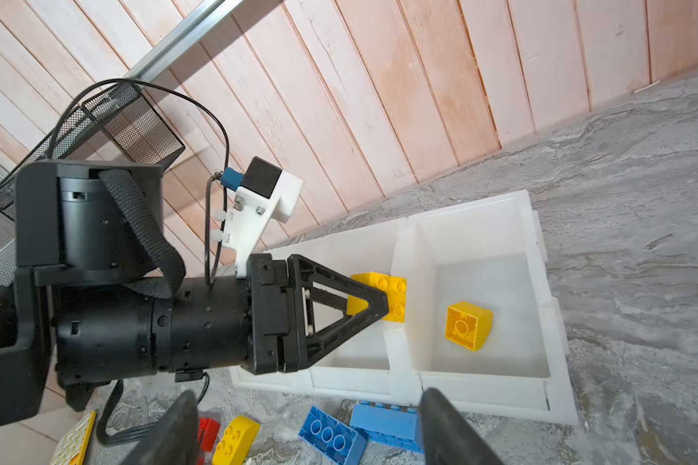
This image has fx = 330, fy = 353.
**If the image were flipped vertically, which would be further left, the yellow brick near (x=231, y=450) or the yellow lego near (x=468, y=327)?**
the yellow brick

**In a vertically flipped version of this photo, is the yellow lego near (x=468, y=327) on the right or left?**
right

